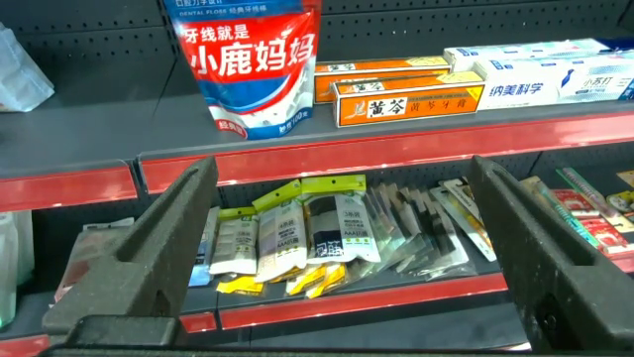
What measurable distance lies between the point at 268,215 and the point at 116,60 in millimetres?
427

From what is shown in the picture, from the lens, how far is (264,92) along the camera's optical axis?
1.180 feet

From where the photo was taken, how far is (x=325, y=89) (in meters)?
0.421

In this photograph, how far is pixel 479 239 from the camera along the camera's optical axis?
72.5cm

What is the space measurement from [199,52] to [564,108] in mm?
454

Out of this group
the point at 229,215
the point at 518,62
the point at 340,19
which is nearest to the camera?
the point at 518,62

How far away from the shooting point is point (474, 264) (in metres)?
0.688

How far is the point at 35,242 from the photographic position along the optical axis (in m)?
0.796

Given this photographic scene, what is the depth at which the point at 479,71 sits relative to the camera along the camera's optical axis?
405 mm

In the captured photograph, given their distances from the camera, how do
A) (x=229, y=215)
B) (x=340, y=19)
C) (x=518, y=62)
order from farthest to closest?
1. (x=229, y=215)
2. (x=340, y=19)
3. (x=518, y=62)

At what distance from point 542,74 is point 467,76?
94 mm

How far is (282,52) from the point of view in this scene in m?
0.341

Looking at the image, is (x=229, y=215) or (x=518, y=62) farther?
(x=229, y=215)

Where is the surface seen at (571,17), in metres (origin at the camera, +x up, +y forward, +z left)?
(0.325, 0.646, -0.518)

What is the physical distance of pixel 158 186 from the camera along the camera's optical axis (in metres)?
0.390

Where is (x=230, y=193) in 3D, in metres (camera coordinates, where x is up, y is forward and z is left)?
(-0.036, 0.813, 0.205)

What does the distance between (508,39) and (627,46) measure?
20.4cm

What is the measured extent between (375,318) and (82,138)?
857mm

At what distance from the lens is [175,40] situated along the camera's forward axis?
575mm

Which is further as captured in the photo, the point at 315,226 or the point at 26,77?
the point at 315,226

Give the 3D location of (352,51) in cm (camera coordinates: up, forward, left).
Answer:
(23.0, 58.3, -7.1)

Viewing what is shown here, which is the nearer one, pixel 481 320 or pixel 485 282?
pixel 485 282

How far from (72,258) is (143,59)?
47.2cm
